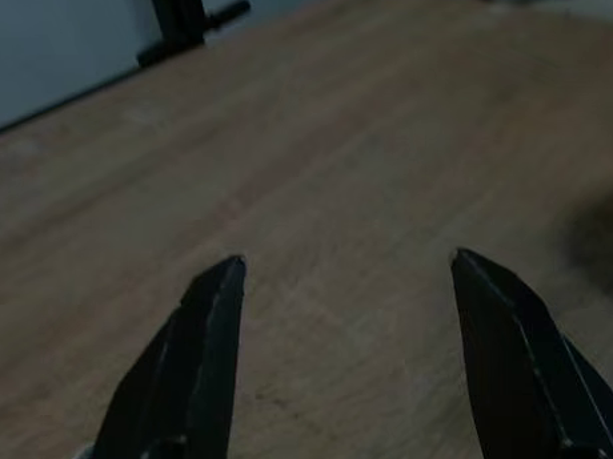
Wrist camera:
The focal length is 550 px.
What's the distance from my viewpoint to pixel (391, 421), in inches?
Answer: 8 in
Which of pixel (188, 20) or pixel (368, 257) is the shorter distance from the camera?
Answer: pixel (368, 257)
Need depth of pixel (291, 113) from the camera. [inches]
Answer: 17 in
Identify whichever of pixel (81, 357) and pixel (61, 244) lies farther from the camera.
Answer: pixel (61, 244)
